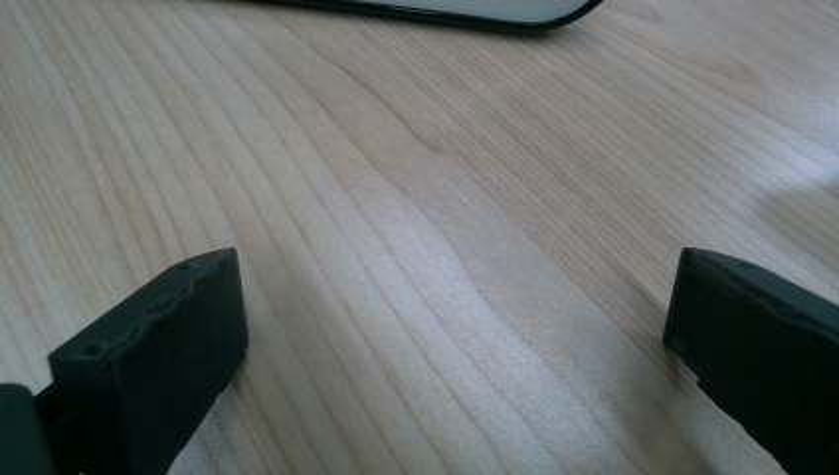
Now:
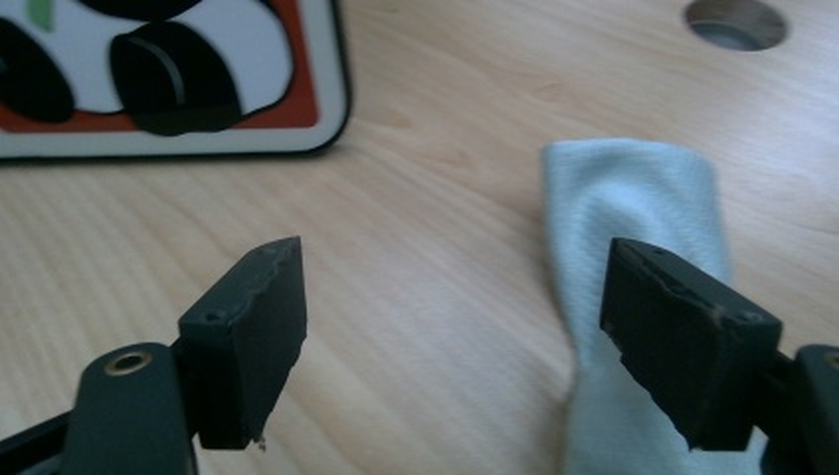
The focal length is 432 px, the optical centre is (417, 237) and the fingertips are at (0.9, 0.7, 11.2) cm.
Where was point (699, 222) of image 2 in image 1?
out of view
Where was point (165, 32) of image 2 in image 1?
out of view
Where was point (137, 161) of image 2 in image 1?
[285, 4]
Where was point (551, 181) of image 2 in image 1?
out of view
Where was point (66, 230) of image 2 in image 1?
[193, 76]
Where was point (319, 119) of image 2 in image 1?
out of view
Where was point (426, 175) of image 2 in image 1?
[694, 85]
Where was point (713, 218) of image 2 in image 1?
out of view
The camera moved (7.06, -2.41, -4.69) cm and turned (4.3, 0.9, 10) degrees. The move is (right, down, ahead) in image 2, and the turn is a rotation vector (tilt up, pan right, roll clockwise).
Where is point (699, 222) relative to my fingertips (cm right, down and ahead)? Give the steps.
Match in image 1: out of view, so can't triangulate
Depth by eye ≈ 13.3 cm
Right of the camera = (x − centre x) × depth ÷ focal length = (699 − 417) × 13.3 ÷ 432 = 8.7 cm
Down from the camera = (y − centre y) × depth ÷ focal length = (222 − 237) × 13.3 ÷ 432 = -0.5 cm
From the fingertips = (right, down, depth) − fingertips = (8.7, -0.5, 13.3) − (0.9, 0.7, 11.2) = (7.8, -1.2, 2.1) cm
Between the fingers? no
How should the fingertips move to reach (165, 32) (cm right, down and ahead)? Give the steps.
Match in image 1: out of view, so can't triangulate
Depth by eye ≈ 15.5 cm
Right of the camera ≈ -9.2 cm
Down from the camera ≈ -7.4 cm
From the fingertips = (right, down, depth) − fingertips = (-9.2, -7.4, 15.5) − (0.9, 0.7, 11.2) = (-10.1, -8.1, 4.3) cm
Between the fingers? no
